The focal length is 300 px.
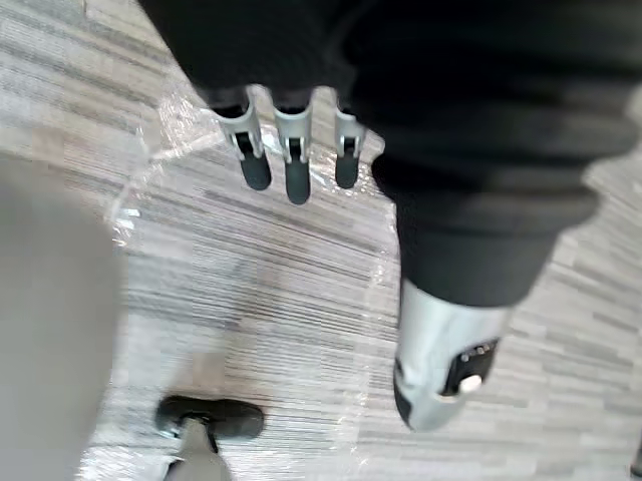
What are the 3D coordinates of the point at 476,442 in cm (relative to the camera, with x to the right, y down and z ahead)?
(37.0, 48.2, 75.7)

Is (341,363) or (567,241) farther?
(567,241)

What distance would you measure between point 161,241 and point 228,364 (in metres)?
0.235

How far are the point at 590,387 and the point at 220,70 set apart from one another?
132.1 cm

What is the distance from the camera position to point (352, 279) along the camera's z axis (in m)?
0.615

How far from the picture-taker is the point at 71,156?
0.430m

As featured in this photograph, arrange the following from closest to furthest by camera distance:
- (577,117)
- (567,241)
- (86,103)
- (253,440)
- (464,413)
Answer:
(577,117)
(86,103)
(253,440)
(464,413)
(567,241)

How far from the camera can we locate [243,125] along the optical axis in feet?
0.448

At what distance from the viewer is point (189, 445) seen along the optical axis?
45.8 cm

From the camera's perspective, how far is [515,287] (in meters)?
0.063

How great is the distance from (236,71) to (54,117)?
1.700ft

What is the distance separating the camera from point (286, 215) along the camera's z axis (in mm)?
559

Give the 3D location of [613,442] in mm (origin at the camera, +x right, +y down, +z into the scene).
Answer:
(972, 659, 1016)

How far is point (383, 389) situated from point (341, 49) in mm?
687

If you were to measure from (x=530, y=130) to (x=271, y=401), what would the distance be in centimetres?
60.1

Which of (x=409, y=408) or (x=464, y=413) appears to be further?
(x=464, y=413)

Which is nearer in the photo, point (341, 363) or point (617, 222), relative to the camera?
point (341, 363)

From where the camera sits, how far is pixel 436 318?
7.2cm

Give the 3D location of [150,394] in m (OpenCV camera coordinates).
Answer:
(-0.280, 0.228, 0.479)

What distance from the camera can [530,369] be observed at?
2.752 feet

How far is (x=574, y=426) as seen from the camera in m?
0.921

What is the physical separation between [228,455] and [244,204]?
0.437 metres

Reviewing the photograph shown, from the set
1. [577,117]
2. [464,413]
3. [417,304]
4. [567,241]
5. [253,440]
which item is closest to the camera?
[577,117]
